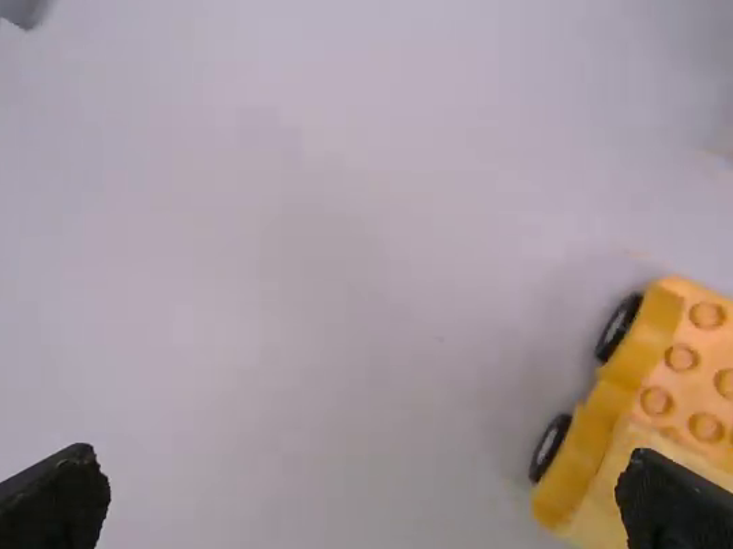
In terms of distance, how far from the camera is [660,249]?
19.3 centimetres

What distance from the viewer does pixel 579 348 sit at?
198 millimetres

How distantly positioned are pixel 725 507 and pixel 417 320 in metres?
0.150

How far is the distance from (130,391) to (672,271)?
240 mm

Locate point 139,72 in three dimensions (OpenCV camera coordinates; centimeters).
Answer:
(-11.6, -10.3, 26.9)

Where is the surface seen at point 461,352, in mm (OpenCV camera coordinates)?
(37, 31, 211)

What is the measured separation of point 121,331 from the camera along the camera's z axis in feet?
0.848

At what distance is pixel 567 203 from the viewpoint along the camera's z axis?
20.4 cm

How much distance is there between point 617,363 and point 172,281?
0.193 meters

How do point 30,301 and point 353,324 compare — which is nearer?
point 353,324

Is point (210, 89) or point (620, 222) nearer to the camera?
point (620, 222)

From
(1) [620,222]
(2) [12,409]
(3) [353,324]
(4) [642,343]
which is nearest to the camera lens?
(4) [642,343]

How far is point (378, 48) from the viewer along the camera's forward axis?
0.761ft

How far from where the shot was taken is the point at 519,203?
0.686ft

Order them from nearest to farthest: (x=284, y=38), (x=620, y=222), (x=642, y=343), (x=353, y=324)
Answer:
1. (x=642, y=343)
2. (x=620, y=222)
3. (x=353, y=324)
4. (x=284, y=38)

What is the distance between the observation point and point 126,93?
0.271 m

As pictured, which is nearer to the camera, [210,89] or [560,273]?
[560,273]

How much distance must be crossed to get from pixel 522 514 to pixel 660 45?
183 mm

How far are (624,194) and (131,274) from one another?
0.222 m

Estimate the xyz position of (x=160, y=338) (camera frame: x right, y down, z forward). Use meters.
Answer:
(-0.099, 0.031, 0.252)

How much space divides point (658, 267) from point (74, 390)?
0.887 feet

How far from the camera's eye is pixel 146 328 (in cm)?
25.4

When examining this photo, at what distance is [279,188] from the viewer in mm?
240
